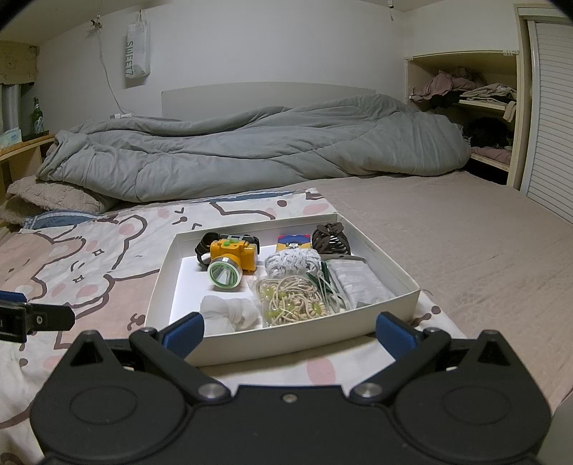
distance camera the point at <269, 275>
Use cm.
37.5 centimeters
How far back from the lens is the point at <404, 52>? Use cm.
117.8 centimeters
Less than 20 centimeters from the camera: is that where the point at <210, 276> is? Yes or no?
no
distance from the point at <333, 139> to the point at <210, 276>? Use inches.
28.7 inches
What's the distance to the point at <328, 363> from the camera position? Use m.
0.256 meters
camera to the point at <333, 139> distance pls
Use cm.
89.2 centimeters
